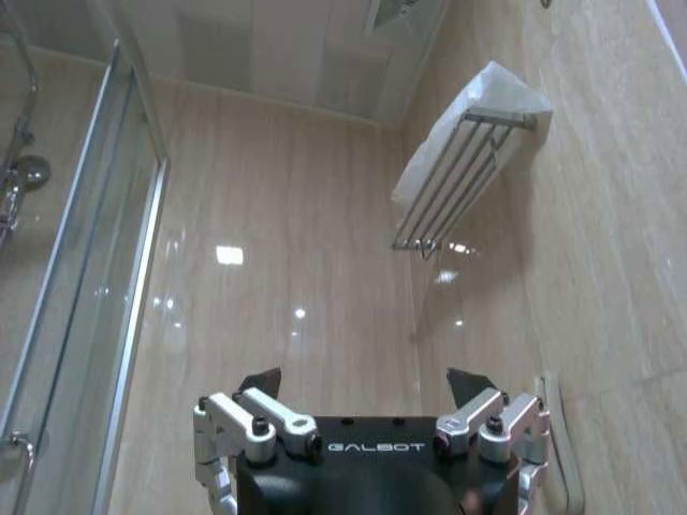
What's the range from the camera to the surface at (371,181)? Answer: Around 1.74 m.
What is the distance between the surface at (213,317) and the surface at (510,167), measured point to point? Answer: Around 1.11 m.
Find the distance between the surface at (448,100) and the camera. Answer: Around 1.36 m.
